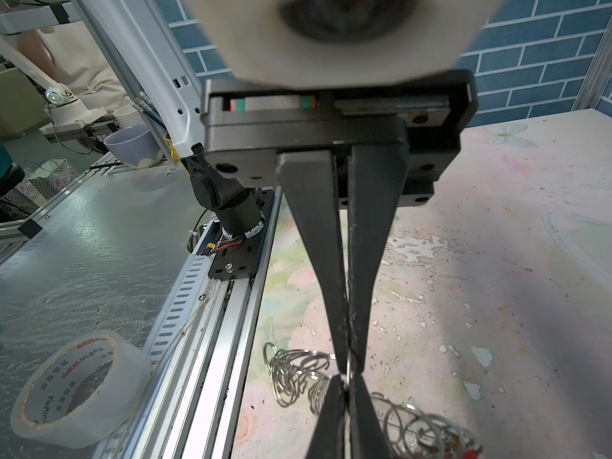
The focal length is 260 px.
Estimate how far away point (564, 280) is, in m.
0.308
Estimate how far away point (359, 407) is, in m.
0.076
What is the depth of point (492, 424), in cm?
22.4
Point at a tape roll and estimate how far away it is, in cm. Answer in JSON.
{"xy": [42, 421], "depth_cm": 24.4}
